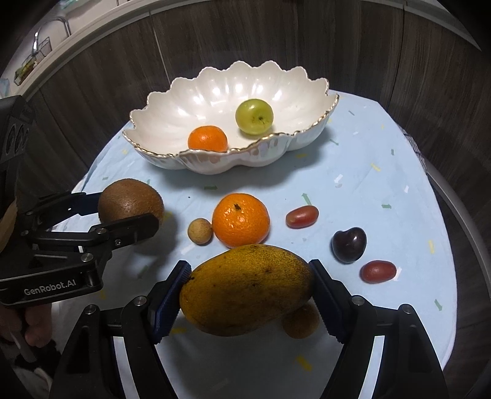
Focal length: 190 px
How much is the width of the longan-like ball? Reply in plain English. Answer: Probably around 2.3 centimetres.
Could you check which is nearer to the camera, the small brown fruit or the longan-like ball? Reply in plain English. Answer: Going with the small brown fruit.
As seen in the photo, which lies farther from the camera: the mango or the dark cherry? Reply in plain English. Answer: My answer is the dark cherry.
